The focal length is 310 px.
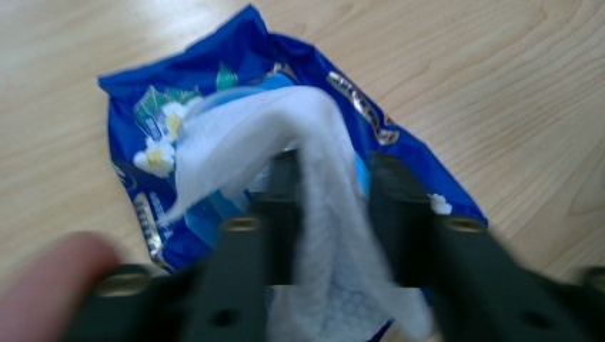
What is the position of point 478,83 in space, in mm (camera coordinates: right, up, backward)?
(127, 63, -221)

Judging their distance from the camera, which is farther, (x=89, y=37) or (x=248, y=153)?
(x=89, y=37)

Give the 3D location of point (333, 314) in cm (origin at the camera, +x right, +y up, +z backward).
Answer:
(1.0, -4.4, -9.5)

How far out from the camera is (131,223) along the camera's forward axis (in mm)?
171

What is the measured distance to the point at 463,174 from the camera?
0.184 m

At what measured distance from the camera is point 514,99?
21.3 centimetres

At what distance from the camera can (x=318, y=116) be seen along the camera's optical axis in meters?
0.102

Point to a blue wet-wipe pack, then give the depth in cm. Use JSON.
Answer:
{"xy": [400, 143], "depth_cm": 16.3}

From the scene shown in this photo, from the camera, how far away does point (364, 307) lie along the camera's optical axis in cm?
9.5

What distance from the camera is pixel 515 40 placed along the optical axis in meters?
0.243

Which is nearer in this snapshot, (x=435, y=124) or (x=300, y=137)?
(x=300, y=137)

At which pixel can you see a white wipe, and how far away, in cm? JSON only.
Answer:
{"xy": [314, 143], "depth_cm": 9.9}

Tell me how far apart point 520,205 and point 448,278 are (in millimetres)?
144

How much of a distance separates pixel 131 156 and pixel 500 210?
199mm

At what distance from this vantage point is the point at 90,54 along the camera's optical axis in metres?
0.242

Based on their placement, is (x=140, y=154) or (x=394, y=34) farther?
(x=394, y=34)

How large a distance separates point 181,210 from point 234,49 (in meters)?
0.108

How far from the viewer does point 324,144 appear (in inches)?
3.88
